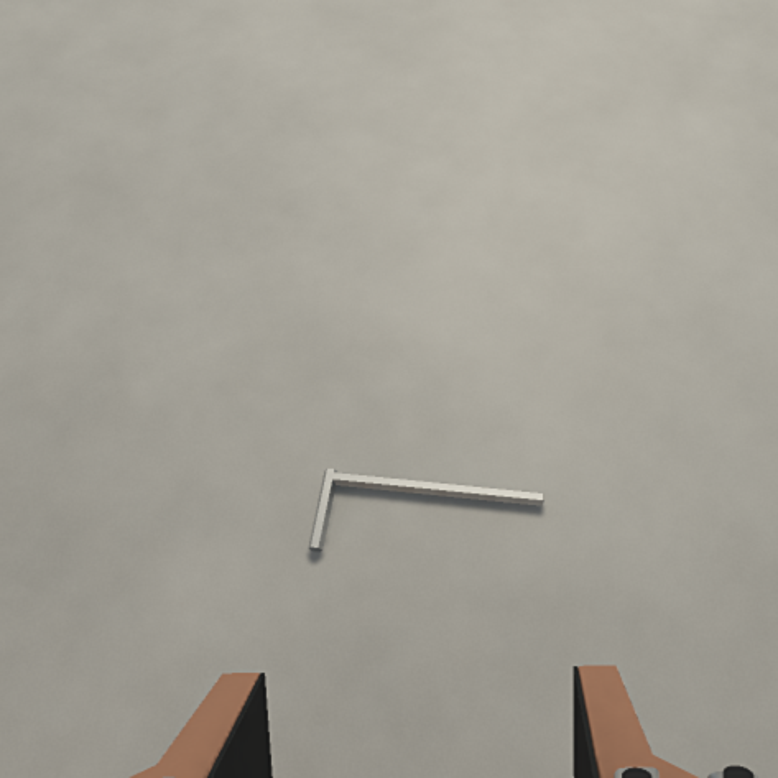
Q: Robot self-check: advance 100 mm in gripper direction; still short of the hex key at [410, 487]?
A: Yep.
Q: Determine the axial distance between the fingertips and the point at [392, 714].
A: 111 mm.
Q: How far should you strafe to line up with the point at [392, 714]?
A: 19 mm to the left.
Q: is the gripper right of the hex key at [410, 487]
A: Yep.
